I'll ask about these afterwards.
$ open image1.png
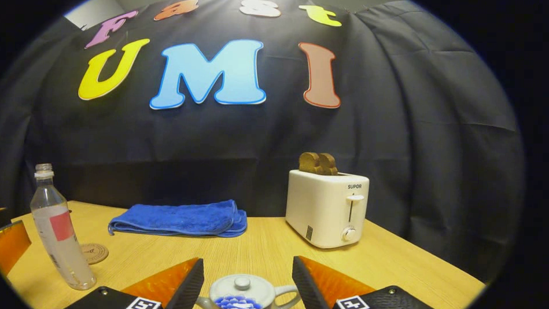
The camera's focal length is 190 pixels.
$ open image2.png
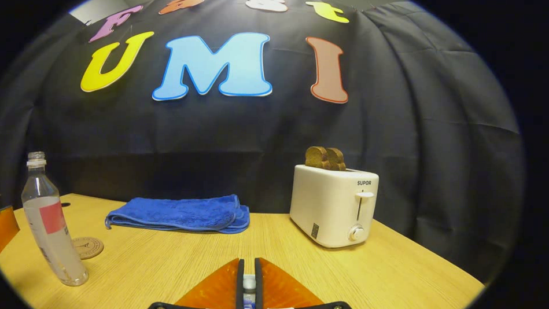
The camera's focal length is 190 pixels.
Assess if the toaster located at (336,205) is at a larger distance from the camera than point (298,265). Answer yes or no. yes
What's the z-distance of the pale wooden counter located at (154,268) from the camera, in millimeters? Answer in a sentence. Measured from the camera, the pale wooden counter located at (154,268) is 178 mm away.
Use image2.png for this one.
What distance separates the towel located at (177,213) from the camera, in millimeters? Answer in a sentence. The camera's distance to the towel located at (177,213) comes out to 363 mm.
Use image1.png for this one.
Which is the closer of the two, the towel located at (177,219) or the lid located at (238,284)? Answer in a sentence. For the towel located at (177,219) versus the lid located at (238,284), closer to the camera is the lid.
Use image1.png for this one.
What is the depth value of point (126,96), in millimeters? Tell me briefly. The camera's distance to point (126,96) comes out to 427 mm.
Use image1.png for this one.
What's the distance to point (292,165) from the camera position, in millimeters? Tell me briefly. Looking through the camera, point (292,165) is about 548 mm away.
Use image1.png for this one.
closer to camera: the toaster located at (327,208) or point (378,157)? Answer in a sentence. Comparing how far the toaster located at (327,208) and point (378,157) are from the camera, the nearer is the toaster located at (327,208).
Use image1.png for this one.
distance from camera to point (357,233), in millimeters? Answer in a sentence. Seen from the camera, point (357,233) lies at a depth of 323 mm.
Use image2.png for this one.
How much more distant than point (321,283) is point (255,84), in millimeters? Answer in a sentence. Compared with point (321,283), point (255,84) is farther from the lens by 304 mm.
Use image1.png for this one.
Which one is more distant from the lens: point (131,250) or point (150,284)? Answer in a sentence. Given point (131,250) and point (150,284), the farther one from the lens is point (131,250).
